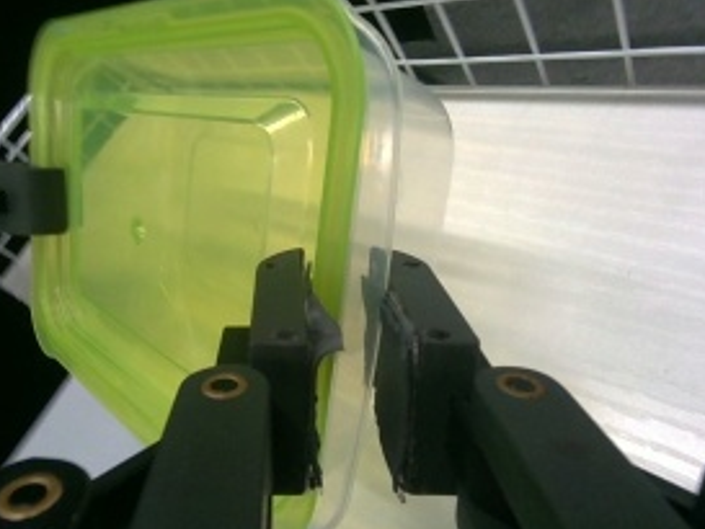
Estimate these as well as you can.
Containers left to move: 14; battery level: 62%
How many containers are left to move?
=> 14 containers
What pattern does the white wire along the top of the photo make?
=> It makes a grid of crossing lines with open gaps.
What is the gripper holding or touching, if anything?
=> The rim of a clear and green plastic container
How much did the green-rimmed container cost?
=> I can't tell its price from the photo.
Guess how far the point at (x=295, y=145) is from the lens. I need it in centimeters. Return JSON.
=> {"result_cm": 15.2}
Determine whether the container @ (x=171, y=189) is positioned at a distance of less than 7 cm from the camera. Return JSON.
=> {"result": false}
